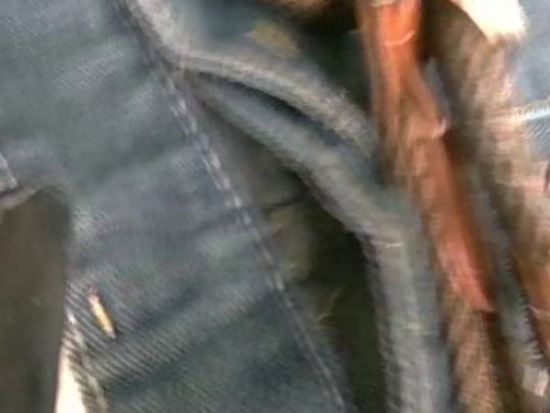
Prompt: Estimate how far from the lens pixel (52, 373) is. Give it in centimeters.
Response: about 8.7 cm

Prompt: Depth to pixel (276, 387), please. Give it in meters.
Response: about 0.124 m

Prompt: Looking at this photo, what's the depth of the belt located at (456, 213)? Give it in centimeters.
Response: about 12.3 cm

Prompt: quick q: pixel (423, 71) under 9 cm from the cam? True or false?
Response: false

